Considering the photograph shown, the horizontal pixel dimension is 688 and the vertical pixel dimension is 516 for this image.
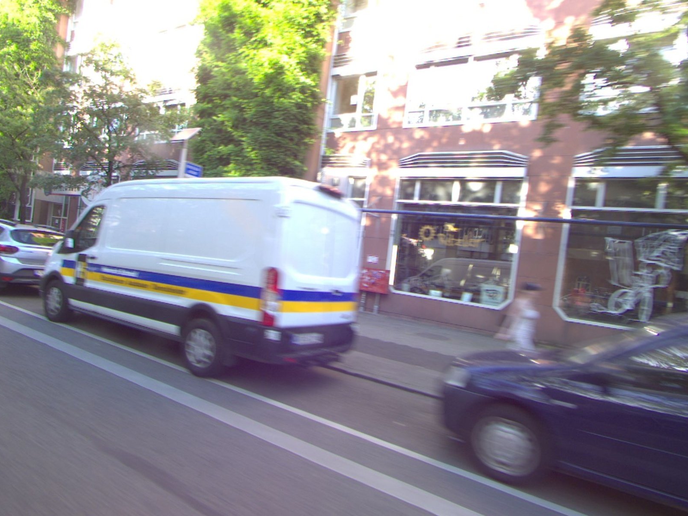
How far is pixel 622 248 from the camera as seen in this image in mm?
10683

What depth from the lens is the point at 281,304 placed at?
471 cm

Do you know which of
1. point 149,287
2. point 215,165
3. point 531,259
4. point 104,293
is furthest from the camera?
point 215,165

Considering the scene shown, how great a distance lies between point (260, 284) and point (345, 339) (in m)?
1.58

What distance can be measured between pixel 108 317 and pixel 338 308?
11.6ft

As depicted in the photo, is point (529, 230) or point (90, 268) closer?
point (90, 268)

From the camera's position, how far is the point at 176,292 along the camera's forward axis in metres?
5.38

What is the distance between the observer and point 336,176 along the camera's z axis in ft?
46.4

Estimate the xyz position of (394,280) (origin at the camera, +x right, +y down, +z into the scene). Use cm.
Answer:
(169, 73, 1425)

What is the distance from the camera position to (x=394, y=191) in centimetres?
1400

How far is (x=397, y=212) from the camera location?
1255 centimetres

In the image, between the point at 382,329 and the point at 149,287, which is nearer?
the point at 149,287

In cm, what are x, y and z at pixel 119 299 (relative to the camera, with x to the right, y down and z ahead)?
(-320, 57, 600)

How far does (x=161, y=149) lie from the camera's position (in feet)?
67.7

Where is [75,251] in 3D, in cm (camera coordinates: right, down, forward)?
(-442, -10, 692)

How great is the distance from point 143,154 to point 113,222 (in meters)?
13.5

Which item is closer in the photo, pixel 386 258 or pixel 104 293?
pixel 104 293

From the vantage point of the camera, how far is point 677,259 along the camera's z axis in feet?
33.1

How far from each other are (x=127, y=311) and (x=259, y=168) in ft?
29.1

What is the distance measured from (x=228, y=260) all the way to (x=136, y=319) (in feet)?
6.21

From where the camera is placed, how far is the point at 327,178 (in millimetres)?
13739

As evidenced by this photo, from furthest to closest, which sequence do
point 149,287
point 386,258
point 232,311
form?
1. point 386,258
2. point 149,287
3. point 232,311

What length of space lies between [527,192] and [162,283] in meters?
10.0
